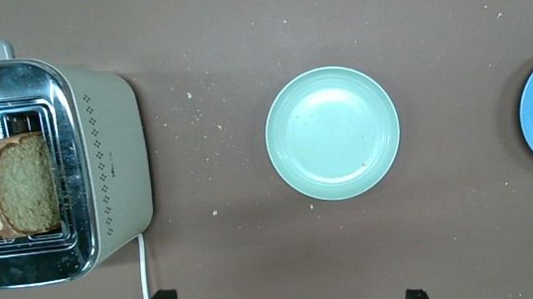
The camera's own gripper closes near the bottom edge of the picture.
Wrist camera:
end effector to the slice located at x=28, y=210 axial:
25 cm
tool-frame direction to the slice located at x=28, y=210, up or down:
down
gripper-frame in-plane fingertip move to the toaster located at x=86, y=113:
25 cm to the left, then 8 cm up
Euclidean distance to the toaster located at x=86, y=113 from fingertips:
38 cm
